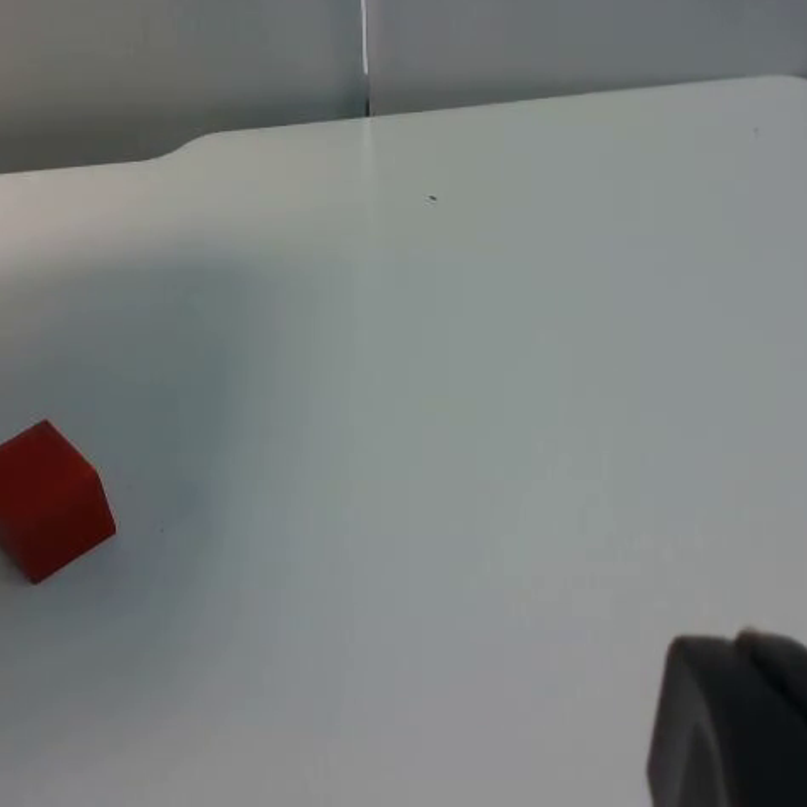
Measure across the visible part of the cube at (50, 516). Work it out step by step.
Actual size ~ 6.6 cm
Opposite edges: (8, 442), (74, 557)
Size in the image = sqrt((74 - 8)**2 + (557 - 442)**2) = 133 px
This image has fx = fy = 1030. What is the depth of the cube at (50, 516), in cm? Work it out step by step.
Depth = focal length * actual size / size in the image = 1030 * 6.6 / 133 = 51.1 cm
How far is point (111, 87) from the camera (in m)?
0.803
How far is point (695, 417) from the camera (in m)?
0.574
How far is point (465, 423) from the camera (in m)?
0.581
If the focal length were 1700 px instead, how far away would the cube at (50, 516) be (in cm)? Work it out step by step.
Depth = focal length * actual size / size in the image = 1700 * 6.6 / 133 = 84.4 cm
